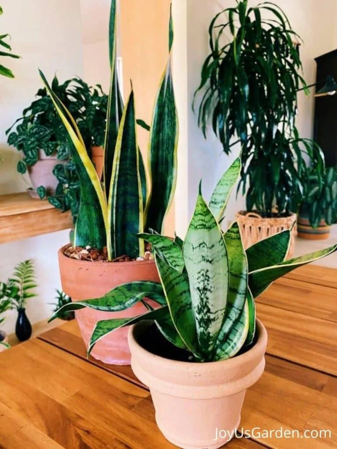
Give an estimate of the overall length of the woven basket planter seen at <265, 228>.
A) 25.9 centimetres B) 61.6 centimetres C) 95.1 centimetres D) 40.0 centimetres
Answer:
A)
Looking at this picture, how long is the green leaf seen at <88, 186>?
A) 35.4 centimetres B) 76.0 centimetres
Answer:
A)
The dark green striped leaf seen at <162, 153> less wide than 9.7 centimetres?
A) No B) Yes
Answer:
B)
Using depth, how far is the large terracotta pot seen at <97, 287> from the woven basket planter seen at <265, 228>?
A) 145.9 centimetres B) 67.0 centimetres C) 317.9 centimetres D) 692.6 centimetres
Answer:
A)
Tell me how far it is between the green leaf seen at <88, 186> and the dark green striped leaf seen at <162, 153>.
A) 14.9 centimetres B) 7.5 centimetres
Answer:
A)
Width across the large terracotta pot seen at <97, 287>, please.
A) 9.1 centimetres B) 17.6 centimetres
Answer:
B)
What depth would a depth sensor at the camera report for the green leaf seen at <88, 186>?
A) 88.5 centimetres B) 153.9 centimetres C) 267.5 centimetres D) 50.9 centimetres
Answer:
A)
